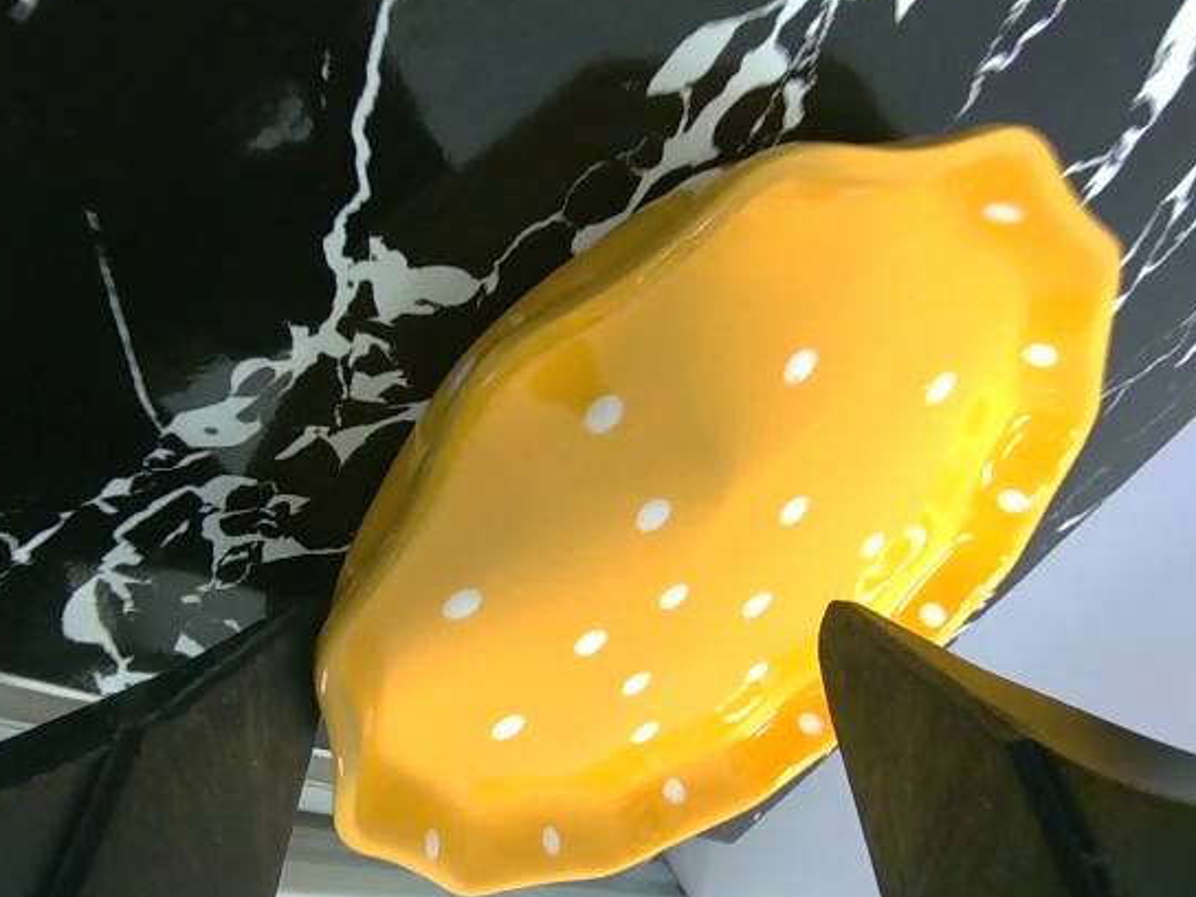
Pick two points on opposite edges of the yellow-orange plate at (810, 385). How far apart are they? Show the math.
True span ≈ 17.4 cm
Edge pixels: (344, 837), (1056, 165)
Apparent span = √((1056 − 344)² + (837 − 165)²) = 979 px
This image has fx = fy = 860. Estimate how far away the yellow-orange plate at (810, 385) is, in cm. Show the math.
Depth = focal length × true span ÷ apparent span = 860 × 17.4 ÷ 979 = 15.3 cm
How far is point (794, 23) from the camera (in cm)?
13.2
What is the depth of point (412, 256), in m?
0.125
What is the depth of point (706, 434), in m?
0.159
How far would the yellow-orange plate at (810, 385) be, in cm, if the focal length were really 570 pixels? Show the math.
Depth = focal length × true span ÷ apparent span = 570 × 17.4 ÷ 979 = 10.1 cm
